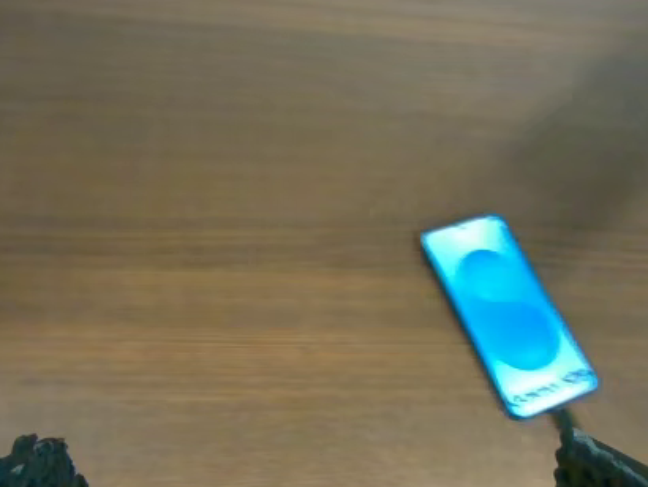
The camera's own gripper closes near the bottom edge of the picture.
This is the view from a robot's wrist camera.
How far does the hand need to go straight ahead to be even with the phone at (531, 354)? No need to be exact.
245 millimetres
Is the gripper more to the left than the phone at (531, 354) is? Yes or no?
yes
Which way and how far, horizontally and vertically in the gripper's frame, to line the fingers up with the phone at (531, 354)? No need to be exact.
right: 155 millimetres, then down: 140 millimetres
